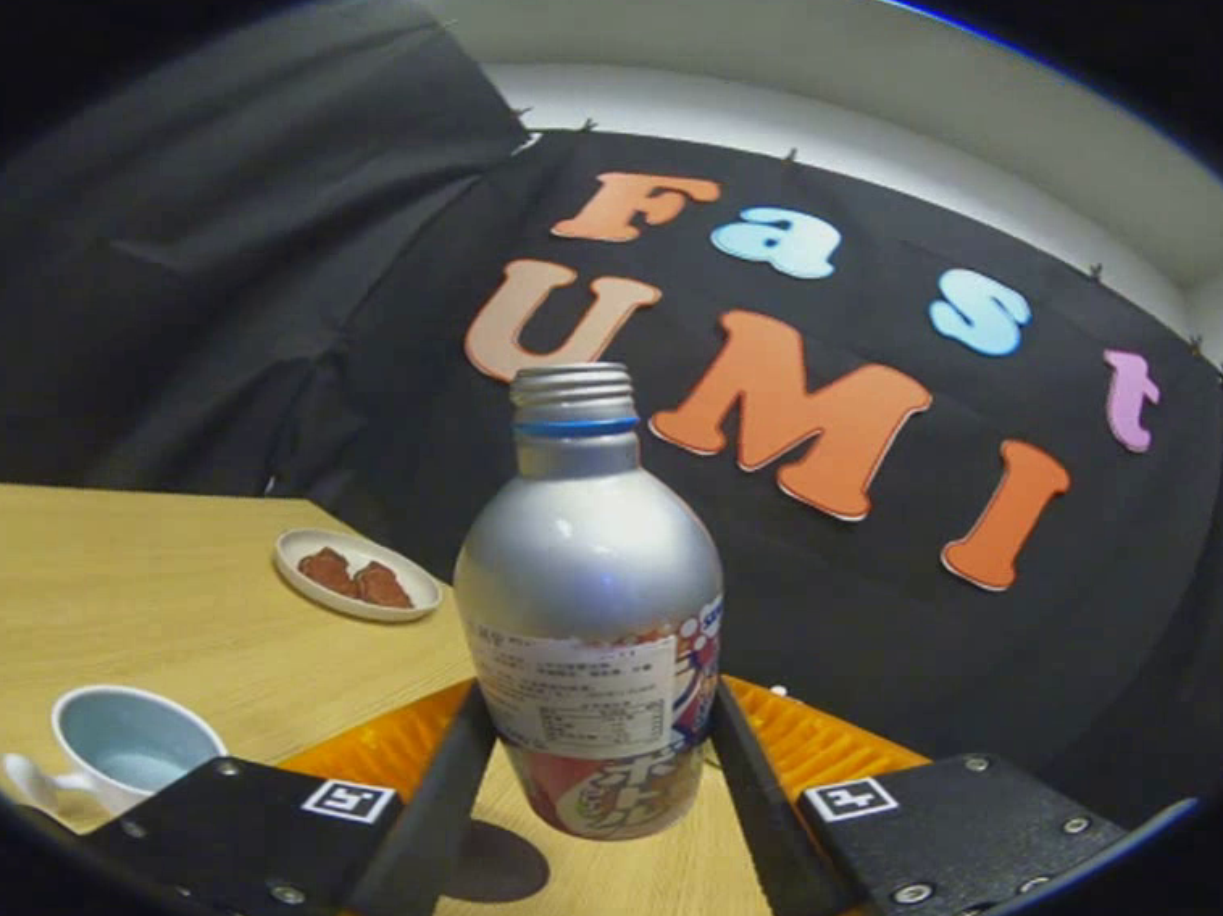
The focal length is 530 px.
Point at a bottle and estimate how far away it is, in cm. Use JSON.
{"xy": [584, 576], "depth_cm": 10.1}
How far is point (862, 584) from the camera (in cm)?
75.4
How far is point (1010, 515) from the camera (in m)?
0.694
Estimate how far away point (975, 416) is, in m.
0.718
